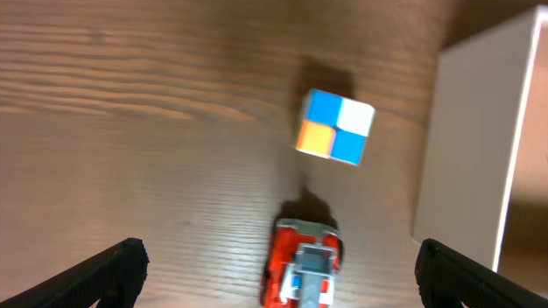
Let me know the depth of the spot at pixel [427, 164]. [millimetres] 274
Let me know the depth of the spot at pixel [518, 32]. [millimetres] 181
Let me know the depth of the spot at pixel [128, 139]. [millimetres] 274
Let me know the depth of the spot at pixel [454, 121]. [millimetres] 238
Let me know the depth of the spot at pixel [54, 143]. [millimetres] 274
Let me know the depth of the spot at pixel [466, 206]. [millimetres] 211
